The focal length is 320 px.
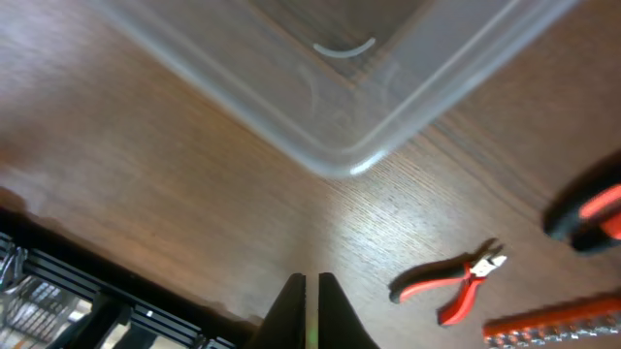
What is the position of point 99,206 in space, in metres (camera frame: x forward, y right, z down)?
(0.317, -0.211, 0.034)

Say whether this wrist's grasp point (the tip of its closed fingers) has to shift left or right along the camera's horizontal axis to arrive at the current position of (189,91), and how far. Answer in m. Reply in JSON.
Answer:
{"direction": "left", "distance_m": 0.088}

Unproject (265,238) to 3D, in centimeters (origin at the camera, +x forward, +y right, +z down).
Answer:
(30.4, -4.1, 6.3)

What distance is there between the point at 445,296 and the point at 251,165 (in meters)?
0.226

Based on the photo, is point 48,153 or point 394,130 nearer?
point 394,130

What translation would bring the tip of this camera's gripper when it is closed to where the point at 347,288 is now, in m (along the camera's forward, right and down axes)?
(0.228, 0.042, 0.083)

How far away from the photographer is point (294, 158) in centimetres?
25.3

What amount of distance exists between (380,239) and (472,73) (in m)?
0.154

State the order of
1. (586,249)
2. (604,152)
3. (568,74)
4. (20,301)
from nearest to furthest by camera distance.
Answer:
(568,74), (604,152), (586,249), (20,301)

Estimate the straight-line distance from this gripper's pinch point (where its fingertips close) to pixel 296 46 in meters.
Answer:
0.164

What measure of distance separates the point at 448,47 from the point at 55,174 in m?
0.358

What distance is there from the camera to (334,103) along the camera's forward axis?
8.82 inches

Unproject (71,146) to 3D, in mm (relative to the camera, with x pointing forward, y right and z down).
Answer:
(282, -214, -24)

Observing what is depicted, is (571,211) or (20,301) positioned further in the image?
(20,301)

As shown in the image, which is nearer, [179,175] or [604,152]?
[604,152]

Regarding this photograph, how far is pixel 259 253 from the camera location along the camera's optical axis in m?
0.315

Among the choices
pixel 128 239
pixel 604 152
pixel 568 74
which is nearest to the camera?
pixel 568 74

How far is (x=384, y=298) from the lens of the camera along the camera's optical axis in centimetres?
32.2

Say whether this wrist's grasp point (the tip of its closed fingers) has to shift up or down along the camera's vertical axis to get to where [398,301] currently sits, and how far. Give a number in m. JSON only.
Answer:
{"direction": "down", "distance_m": 0.088}

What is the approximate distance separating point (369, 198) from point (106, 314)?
0.326 meters

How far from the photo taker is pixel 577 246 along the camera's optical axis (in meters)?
0.244

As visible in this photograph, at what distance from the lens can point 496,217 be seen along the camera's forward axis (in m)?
0.252

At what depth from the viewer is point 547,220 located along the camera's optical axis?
9.49 inches

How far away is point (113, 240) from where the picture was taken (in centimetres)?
34.2

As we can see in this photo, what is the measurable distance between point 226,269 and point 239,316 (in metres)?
0.082

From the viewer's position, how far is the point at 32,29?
0.753ft

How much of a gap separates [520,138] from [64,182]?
1.308ft
